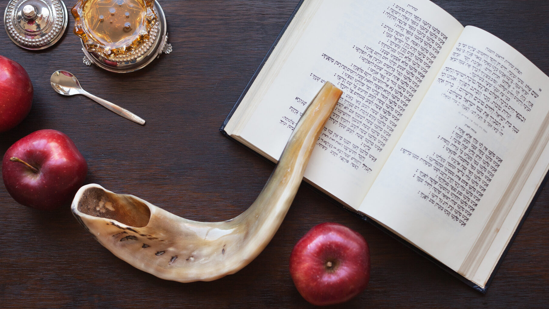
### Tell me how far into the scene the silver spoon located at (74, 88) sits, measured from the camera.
Measured from the camera, the silver spoon located at (74, 88) is 43.1 centimeters away.

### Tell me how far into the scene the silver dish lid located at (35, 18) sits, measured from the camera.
Measured from the camera, the silver dish lid located at (35, 18) is 43.1 centimeters away.

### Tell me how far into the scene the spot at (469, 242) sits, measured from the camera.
Measured from the camera, the spot at (469, 242) is 40.3 centimeters away.

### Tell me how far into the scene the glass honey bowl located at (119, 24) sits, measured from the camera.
Measured from the camera, the glass honey bowl located at (119, 24) is 41.6 centimeters away.

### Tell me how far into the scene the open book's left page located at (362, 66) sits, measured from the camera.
Measured from the camera, the open book's left page located at (362, 66) is 41.8 centimeters away.

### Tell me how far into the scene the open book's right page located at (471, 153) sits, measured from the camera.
Measured from the camera, the open book's right page located at (471, 153) is 40.4 centimeters away.

